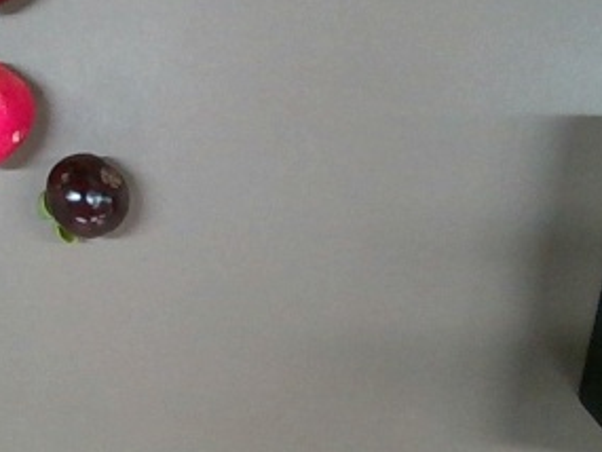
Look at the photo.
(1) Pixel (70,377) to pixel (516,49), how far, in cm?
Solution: 41.4
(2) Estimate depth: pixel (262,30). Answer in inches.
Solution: 23.6
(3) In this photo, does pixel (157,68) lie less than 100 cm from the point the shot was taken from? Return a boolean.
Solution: True
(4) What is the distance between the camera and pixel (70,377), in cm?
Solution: 62.0
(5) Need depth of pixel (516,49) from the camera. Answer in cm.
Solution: 61.3
